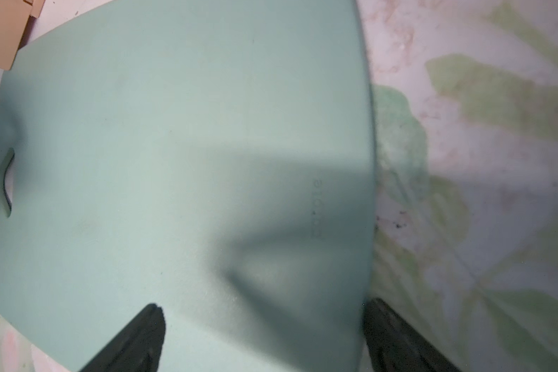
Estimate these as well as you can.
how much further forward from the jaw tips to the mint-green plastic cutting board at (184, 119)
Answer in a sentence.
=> Only counting the approach direction, the mint-green plastic cutting board at (184, 119) is forward of the fingertip plane by 62 mm.
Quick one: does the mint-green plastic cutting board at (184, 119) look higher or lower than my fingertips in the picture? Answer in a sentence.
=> In the picture, the mint-green plastic cutting board at (184, 119) appears higher than the fingertips.
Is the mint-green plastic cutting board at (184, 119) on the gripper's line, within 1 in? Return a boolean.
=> false
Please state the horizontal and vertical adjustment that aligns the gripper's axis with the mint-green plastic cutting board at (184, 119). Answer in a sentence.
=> The in-plane displacement from the gripper axis to the mint-green plastic cutting board at (184, 119) amounts to 43 mm left and 54 mm up.
